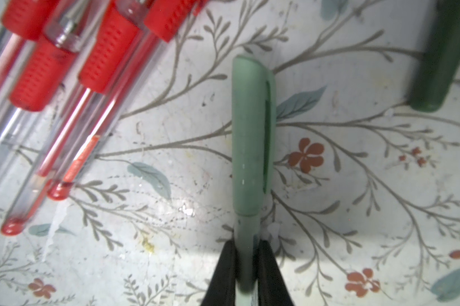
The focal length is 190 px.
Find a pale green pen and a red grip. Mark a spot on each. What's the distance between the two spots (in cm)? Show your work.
Pale green pen: at (255, 139), depth: about 7.9 cm
Red grip: at (51, 60), depth: about 7.2 cm
Difference across the image: about 8.4 cm
Depth difference = 7.9 - 7.2 = 0.7 cm
Distance = sqrt(difference across the image^2 + depth difference^2) = sqrt(8.4^2 + 0.7^2) = 8.4 cm
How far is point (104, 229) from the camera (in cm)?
9.8
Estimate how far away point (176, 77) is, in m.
0.08
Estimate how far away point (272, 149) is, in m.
0.09
